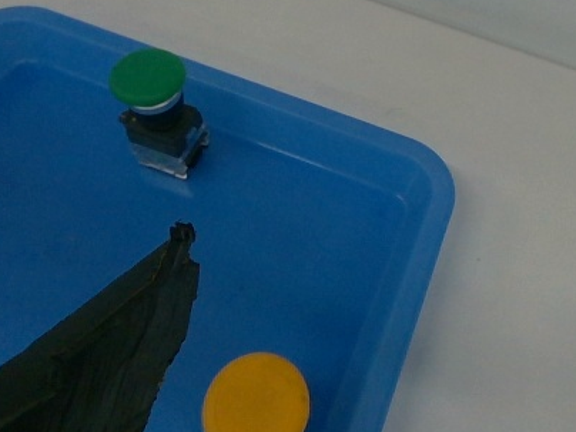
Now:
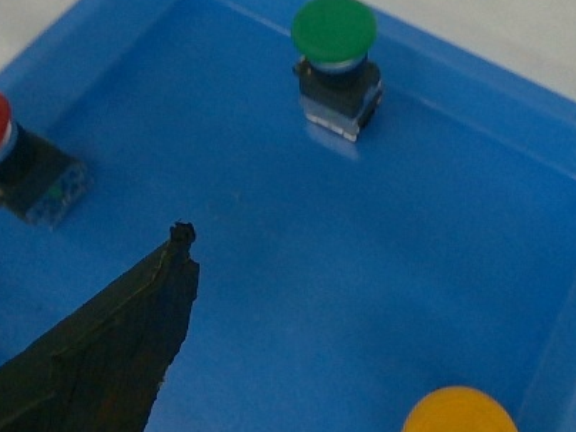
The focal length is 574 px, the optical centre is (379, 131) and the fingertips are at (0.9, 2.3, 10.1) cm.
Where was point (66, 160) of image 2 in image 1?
out of view
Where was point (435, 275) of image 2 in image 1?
[261, 288]
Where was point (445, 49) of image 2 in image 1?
[264, 92]
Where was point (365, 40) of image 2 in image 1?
[176, 84]
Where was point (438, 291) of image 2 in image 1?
[264, 301]
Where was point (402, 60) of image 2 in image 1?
[227, 106]
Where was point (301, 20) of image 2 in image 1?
[117, 72]
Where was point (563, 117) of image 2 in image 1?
[365, 139]
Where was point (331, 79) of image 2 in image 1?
[151, 122]
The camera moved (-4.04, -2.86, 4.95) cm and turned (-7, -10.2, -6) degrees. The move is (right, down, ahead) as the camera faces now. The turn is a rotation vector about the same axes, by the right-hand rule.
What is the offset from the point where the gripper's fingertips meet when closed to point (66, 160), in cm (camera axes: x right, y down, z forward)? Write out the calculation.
In image 1: out of view, so can't triangulate
Estimated depth ≈ 27.4 cm
Right of the camera = (x - centre x) · depth / focal length = (66 - 379) · 27.4 / 574 = -14.9 cm
Down from the camera = (y - centre y) · depth / focal length = (160 - 131) · 27.4 / 574 = 1.4 cm
From the fingertips = (right, down, depth) - fingertips = (-14.9, 1.4, 27.4) - (0.9, 2.3, 10.1) = (-15.8, -0.9, 17.3) cm
Between the fingers? no
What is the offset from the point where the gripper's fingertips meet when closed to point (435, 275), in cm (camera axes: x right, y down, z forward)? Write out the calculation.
In image 1: (261, 288)
Lens distortion: small
Corrected for the turn = (261, 288) rotated by (7, 10.2, 6) degrees = (355, 205)
Parallax in x = 355 - 435 = -80 px
Pixels from centre = 355 - 379 = -24 px
Depth = (focal length · move right - pixels from centre · move ahead) / parallax = (574 · (-4.04) - (-24) · 4.95) / (-80) = (-2318.96 - (-118.8)) / (-80) = -2200.16 / (-80) = 27.5 cm
Right of the camera = (x - centre x) · depth / focal length = (435 - 379) · 27.5 / 574 = 2.7 cm
Down from the camera = (y - centre y) · depth / focal length = (275 - 131) · 27.5 / 574 = 6.9 cm
From the fingertips = (right, down, depth) - fingertips = (2.7, 6.9, 27.5) - (0.9, 2.3, 10.1) = (1.8, 4.6, 17.4) cm
Between the fingers? no
